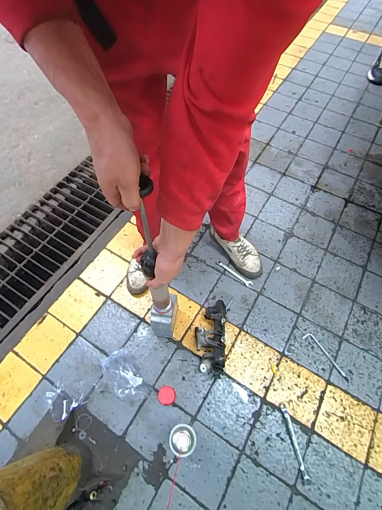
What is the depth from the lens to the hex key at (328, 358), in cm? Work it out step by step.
Opposite edges: (303, 335), (348, 379)
Real size across the view ~ 20.8 cm
Apparent size = sqrt((348 - 303)**2 + (379 - 335)**2) = 63 px
Focal length ~ 260 px
Distance from the camera = focal length * real size / apparent size = 260 * 20.8 / 63 = 85.8 cm
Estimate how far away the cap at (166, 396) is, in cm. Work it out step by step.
Opposite edges: (166, 385), (166, 406)
Real size across the view ~ 6.3 cm
Apparent size = 406 - 385 = 21 px
Distance from the camera = focal length * real size / apparent size = 260 * 6.3 / 21 = 78.0 cm
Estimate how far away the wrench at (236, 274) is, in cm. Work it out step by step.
Opposite edges: (216, 263), (252, 286)
Real size across the view ~ 16.5 cm
Apparent size = sqrt((252 - 216)**2 + (286 - 263)**2) = 43 px
Distance from the camera = focal length * real size / apparent size = 260 * 16.5 / 43 = 99.8 cm
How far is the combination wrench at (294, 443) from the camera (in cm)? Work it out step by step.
Opposite edges: (281, 403), (308, 484)
Real size across the view ~ 24.4 cm
Apparent size = sqrt((308 - 281)**2 + (484 - 403)**2) = 85 px
Distance from the camera = focal length * real size / apparent size = 260 * 24.4 / 85 = 74.6 cm
